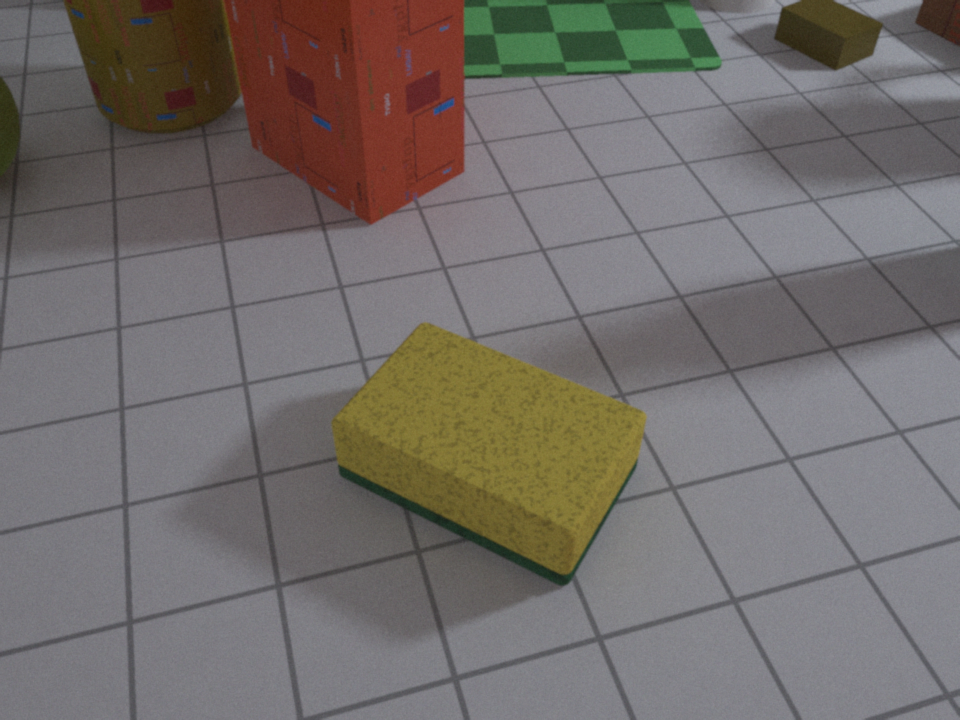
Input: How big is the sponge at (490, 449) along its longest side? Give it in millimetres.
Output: 96 mm.
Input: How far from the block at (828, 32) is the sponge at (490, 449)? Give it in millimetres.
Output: 383 mm.
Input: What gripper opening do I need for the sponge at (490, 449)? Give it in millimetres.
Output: 65 mm.
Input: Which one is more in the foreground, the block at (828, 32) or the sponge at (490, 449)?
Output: The sponge.
